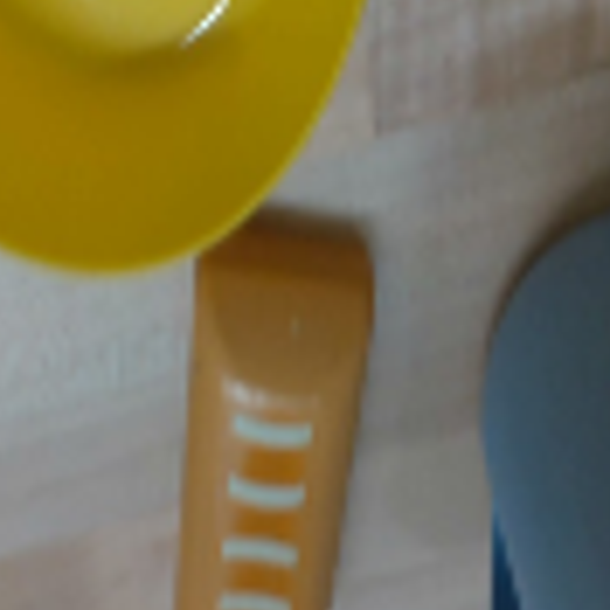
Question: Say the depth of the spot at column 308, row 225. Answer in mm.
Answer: 215mm

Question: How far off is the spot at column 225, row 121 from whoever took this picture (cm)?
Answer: 17.8cm

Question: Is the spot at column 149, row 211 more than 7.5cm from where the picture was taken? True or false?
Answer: true

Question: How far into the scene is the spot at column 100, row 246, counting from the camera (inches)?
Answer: 6.7in

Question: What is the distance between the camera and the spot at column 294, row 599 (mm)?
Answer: 226mm

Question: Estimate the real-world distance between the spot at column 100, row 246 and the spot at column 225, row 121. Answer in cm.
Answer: 3.2cm

